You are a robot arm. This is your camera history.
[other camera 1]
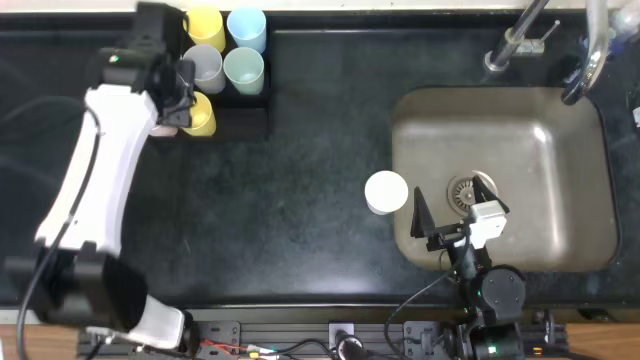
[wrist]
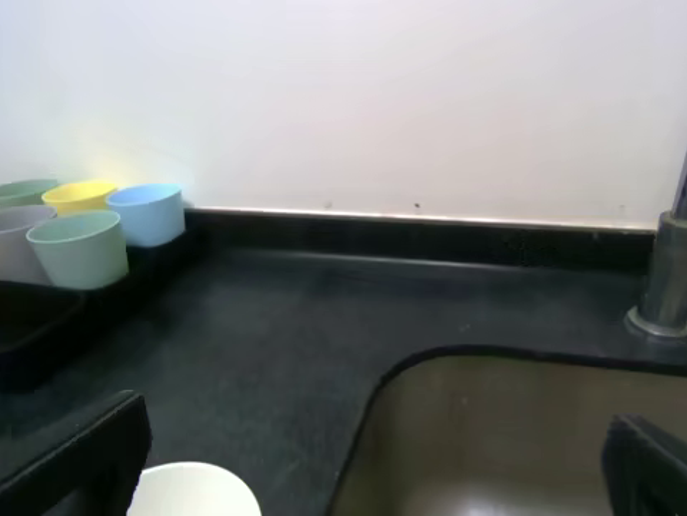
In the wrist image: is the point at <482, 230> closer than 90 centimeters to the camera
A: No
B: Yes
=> B
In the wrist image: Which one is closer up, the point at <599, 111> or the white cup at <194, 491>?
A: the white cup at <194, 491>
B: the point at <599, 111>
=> A
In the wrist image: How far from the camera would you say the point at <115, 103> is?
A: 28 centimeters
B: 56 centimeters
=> B
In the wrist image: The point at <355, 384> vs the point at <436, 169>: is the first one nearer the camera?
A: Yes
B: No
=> A
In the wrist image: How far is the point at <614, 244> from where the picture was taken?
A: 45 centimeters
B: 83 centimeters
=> A
